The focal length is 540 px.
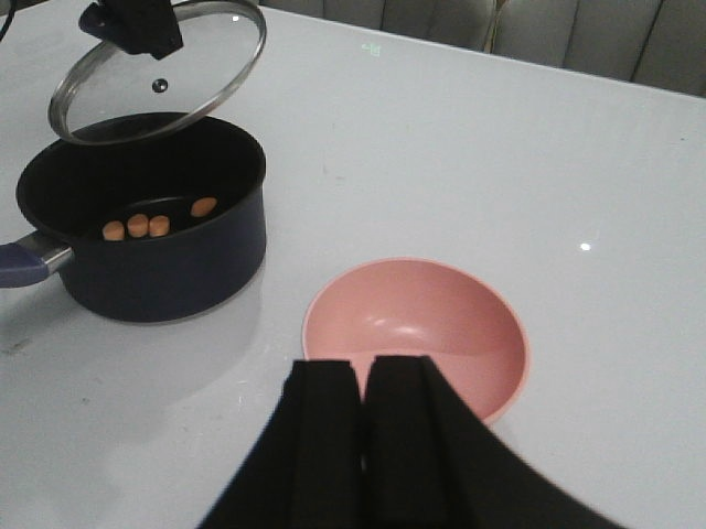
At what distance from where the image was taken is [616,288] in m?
0.446

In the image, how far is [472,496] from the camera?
2.74 inches

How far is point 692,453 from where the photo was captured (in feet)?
1.105

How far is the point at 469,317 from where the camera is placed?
37.3 centimetres

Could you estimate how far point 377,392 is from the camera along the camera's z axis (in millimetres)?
97

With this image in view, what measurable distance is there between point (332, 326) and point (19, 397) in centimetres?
20.4

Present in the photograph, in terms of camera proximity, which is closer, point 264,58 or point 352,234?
point 352,234

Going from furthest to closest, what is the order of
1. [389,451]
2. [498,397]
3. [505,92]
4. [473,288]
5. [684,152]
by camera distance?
[505,92] > [684,152] > [473,288] > [498,397] > [389,451]

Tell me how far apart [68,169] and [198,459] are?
0.251 meters

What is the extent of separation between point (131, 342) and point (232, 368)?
0.076 meters

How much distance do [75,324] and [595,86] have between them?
69.2 cm

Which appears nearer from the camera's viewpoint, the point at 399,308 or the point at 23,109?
the point at 399,308

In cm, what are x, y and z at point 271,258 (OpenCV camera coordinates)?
(-6.5, 0.6, 45.7)

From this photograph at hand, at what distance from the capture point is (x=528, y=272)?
457 millimetres

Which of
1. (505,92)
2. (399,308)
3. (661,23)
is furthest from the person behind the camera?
(661,23)

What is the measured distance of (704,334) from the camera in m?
0.411

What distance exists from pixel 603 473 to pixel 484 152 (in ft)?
1.204

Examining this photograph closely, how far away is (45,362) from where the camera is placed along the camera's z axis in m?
0.371

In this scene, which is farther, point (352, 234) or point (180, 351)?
point (352, 234)

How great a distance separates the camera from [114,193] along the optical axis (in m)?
0.477

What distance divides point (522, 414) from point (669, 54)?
866 millimetres

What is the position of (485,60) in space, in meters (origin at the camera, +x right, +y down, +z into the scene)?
(0.200, -0.281, 0.800)

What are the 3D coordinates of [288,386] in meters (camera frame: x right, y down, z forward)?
(-0.011, 0.025, 0.101)
